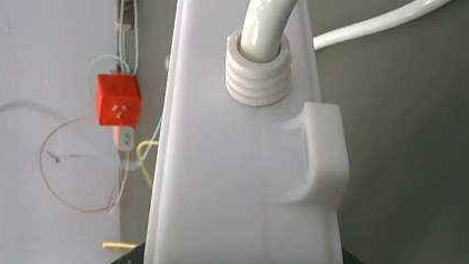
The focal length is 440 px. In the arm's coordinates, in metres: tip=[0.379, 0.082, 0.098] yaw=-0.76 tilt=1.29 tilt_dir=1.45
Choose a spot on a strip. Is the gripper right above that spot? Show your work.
Strip: at (242, 175)
Where the gripper would land: (422, 204)
Gap right in the picture ≈ 0.066 m, after correcting for the viewing angle (in raw pixels, the point is left of the landing spot)
Gap up in the picture ≈ 0.016 m
Picture right, in the arm's axes = (cos(yaw), sin(yaw)) = (cos(-0.76), sin(-0.76)) = (0.725, -0.689)
Picture up, in the arm's axes = (-sin(yaw), cos(yaw)) = (0.689, 0.725)
Move = gap right × picture right + gap up × picture up = 0.066 × (0.725, -0.689) + 0.016 × (0.689, 0.725) = (0.059, -0.034) m
Goal = tip + move = (0.379, 0.082) + (0.059, -0.034) = (0.438, 0.048) m
Distance to move = √(0.059² + (-0.034)²) = 0.068 m
Lined up (within 0.02 m)? 0.068 ≥ 0.02, so no
